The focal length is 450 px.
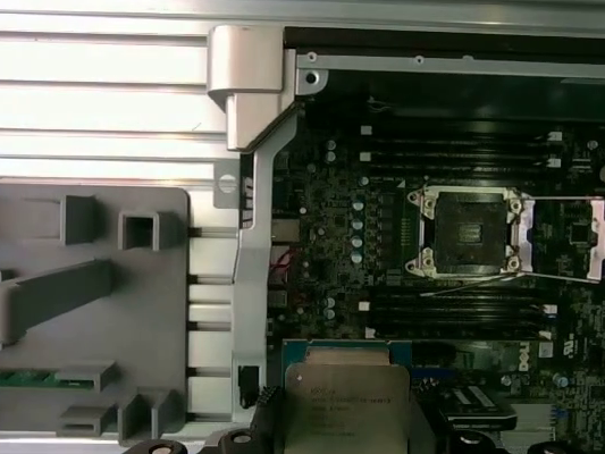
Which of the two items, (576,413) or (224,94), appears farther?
(576,413)

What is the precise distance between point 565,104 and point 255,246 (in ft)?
0.75

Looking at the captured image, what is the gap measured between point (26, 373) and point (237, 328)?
26.1cm

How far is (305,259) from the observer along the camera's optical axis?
1.179ft

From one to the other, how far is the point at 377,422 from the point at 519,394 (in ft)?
0.89

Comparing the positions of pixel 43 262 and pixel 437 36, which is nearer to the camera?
pixel 437 36

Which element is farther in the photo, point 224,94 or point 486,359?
point 486,359

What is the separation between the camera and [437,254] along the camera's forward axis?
35.7 centimetres

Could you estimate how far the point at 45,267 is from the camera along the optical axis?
0.38m

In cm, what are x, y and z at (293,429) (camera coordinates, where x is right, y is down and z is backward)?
(-0.3, 6.9, -15.3)

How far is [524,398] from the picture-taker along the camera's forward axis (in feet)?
1.19

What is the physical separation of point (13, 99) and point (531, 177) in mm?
431

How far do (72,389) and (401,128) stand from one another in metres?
0.35

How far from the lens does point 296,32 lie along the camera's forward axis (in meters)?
0.21

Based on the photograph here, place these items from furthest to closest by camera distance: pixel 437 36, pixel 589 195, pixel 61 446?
pixel 61 446 → pixel 589 195 → pixel 437 36

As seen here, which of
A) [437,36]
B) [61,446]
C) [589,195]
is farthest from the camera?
[61,446]

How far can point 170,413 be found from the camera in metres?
0.37

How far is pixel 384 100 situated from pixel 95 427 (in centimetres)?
33.5

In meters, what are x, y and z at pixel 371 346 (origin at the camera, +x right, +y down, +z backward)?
(0.026, 0.044, -0.165)

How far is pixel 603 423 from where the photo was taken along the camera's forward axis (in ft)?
1.19

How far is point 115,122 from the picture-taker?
14.87 inches

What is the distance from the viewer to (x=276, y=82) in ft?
0.68

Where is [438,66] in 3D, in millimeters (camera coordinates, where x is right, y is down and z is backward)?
(64, -75, -207)
